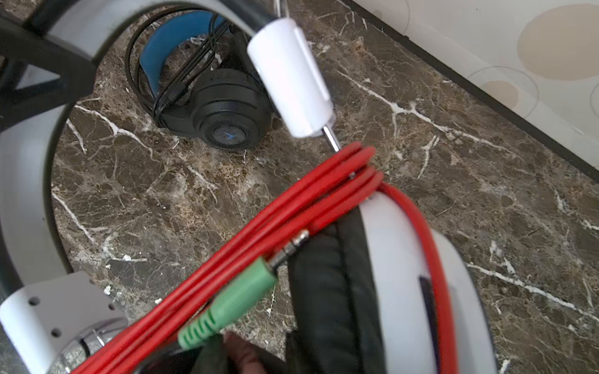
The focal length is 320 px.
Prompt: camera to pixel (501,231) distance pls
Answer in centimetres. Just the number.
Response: 46.9

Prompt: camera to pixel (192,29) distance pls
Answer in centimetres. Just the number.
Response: 42.0

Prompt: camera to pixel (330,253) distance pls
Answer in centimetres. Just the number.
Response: 9.1

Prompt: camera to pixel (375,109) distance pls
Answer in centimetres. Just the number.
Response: 47.2

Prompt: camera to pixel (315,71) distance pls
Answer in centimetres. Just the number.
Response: 10.1

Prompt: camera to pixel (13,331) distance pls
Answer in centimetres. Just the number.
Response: 12.2

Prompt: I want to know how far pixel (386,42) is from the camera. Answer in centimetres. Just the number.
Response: 50.2

